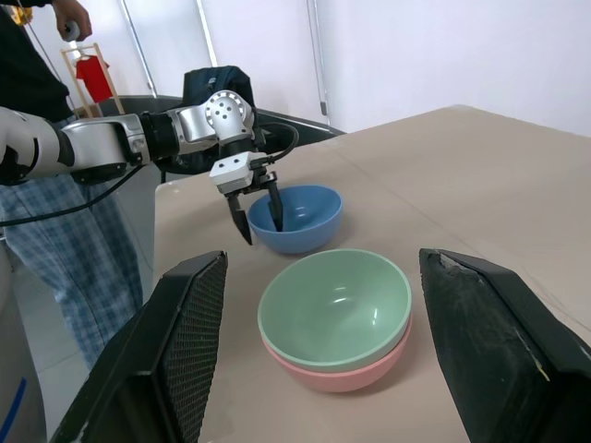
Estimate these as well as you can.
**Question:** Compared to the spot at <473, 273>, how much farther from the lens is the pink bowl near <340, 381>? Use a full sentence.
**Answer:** The depth offset of the pink bowl near <340, 381> relative to the spot at <473, 273> is 0.197 meters.

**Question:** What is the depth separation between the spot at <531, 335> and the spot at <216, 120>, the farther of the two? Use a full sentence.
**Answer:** The front-to-back separation from the spot at <531, 335> back to the spot at <216, 120> is 0.422 meters.

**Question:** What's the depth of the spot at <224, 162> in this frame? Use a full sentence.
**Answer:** The spot at <224, 162> lies at roughly 0.453 meters from the camera.

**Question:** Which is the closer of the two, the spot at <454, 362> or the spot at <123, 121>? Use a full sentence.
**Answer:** Of the spot at <454, 362> and the spot at <123, 121>, the one in front from the camera's view is the spot at <454, 362>.

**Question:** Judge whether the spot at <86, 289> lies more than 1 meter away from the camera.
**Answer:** No.

